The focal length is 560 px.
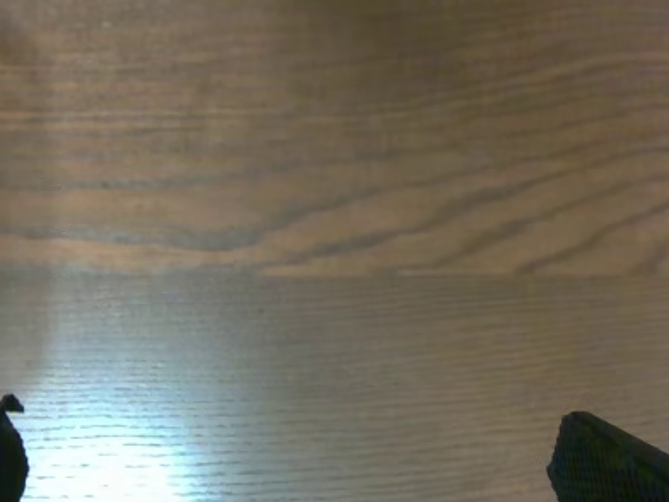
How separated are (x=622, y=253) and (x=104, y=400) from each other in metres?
0.294

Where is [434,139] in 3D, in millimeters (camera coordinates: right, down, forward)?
(53, -61, 307)

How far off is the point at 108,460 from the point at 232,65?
223 millimetres

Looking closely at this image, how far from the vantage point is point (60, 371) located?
28.3 cm

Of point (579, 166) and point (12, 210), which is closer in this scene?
point (12, 210)

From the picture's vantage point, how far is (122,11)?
0.285 m

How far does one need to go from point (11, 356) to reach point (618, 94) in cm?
36.0

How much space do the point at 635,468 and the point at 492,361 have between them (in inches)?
9.46

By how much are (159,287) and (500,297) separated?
7.31 inches

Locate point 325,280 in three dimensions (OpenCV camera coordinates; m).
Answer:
(-0.006, 0.016, 0.300)

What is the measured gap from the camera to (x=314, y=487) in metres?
0.301

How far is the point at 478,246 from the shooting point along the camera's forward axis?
0.311 m

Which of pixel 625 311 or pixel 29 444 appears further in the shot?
pixel 625 311

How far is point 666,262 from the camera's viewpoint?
0.324 meters

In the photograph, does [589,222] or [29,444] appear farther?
[589,222]

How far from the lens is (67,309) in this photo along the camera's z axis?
0.283m

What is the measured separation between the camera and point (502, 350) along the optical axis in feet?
1.028

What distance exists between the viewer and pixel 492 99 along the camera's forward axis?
310 millimetres

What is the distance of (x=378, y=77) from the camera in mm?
303

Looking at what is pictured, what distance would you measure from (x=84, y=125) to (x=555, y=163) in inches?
10.07

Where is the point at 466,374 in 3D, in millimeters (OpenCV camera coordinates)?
(72, 68, 311)
